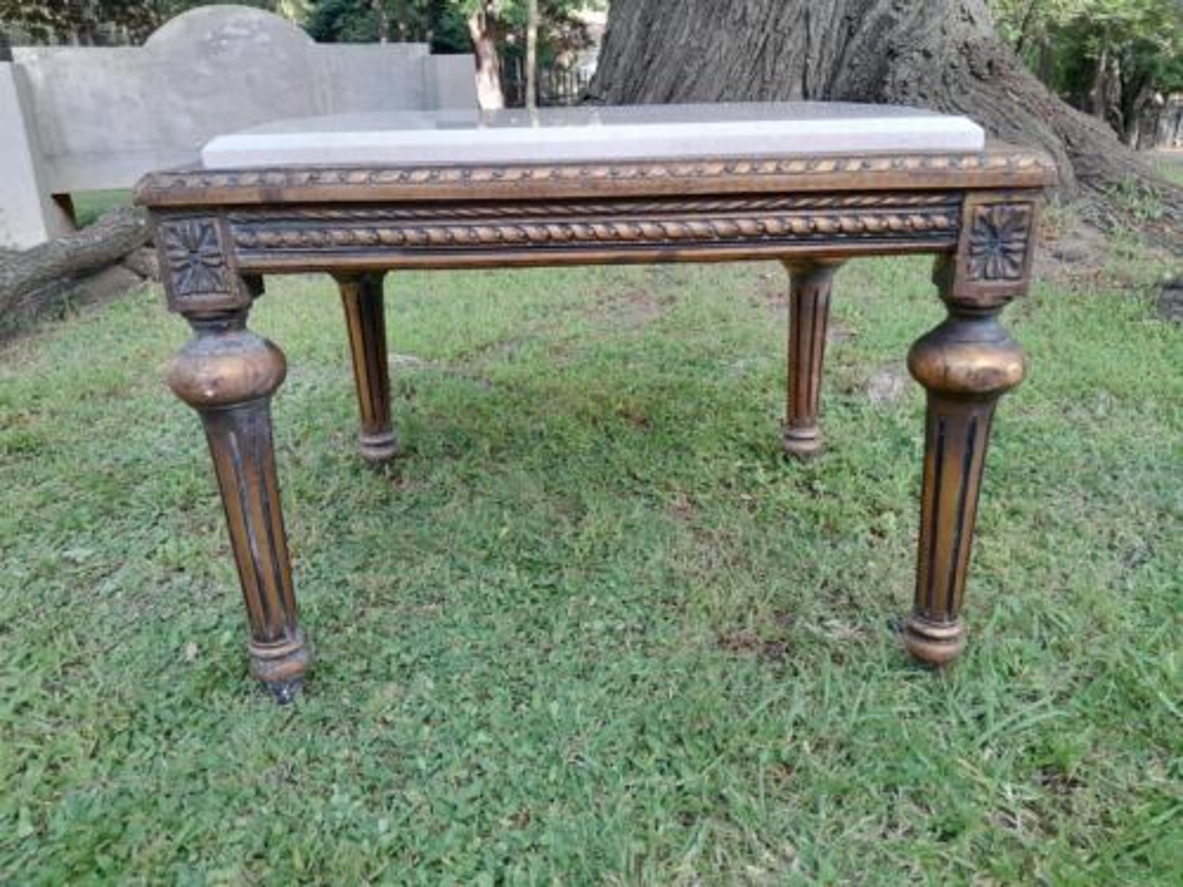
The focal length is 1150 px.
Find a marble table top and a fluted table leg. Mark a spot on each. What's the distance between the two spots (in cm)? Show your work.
Marble table top: pixel (592, 138), depth ≈ 85.6 cm
Fluted table leg: pixel (961, 410), depth ≈ 93.0 cm
Gap across the image ≈ 36.0 cm
Depth gap = 93.0 − 85.6 = 7.4 cm
Straight-line distance = √(gap across the image² + depth gap²) = √(36.0² + 7.4²) = 36.8 cm
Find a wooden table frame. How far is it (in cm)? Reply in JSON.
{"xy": [592, 232], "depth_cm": 86.7}
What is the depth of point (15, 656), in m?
1.093
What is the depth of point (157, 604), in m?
1.182
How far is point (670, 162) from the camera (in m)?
0.849
